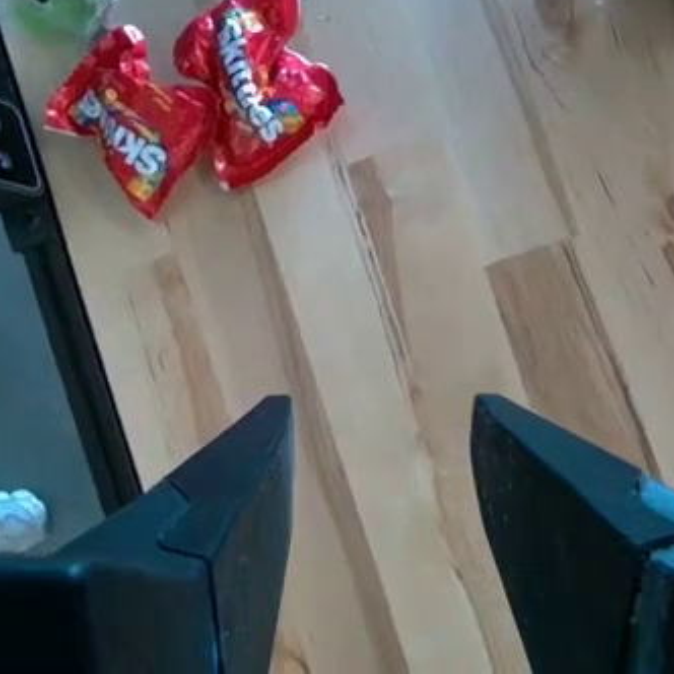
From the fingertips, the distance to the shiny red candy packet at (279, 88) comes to 0.214 metres.
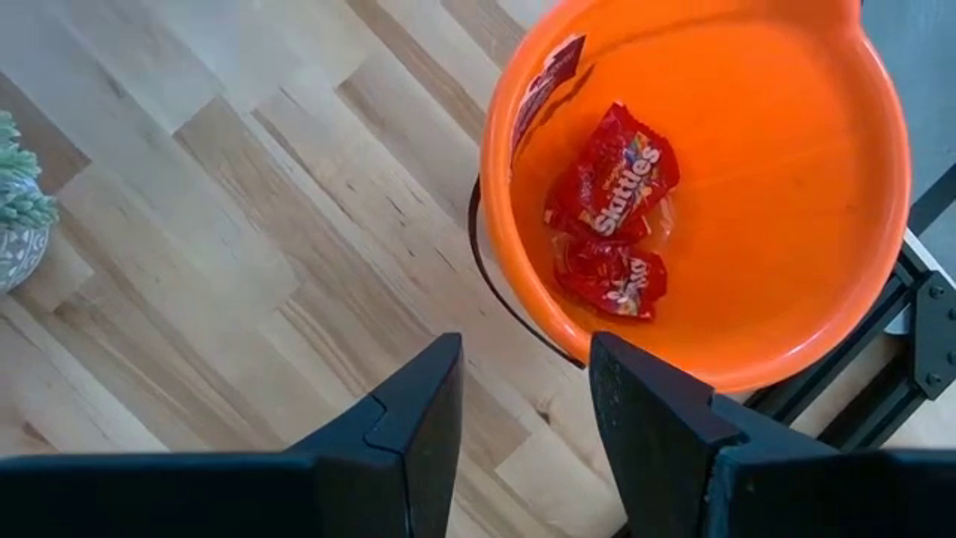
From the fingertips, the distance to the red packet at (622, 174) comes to 0.206 metres.
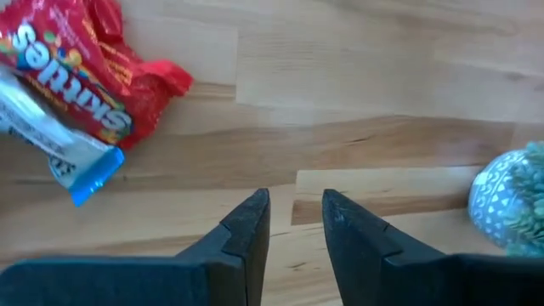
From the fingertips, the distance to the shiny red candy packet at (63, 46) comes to 0.122 metres.
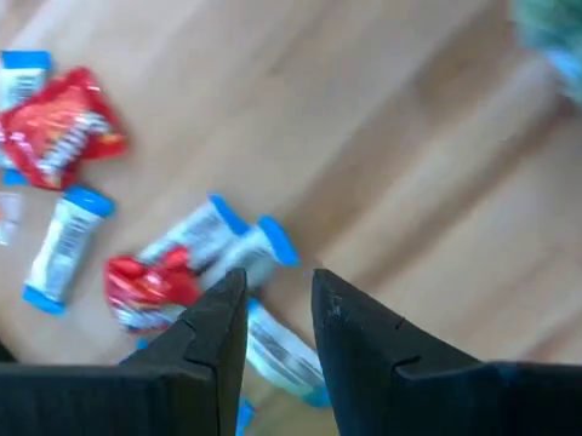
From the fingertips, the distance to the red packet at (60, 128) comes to 0.230 metres.
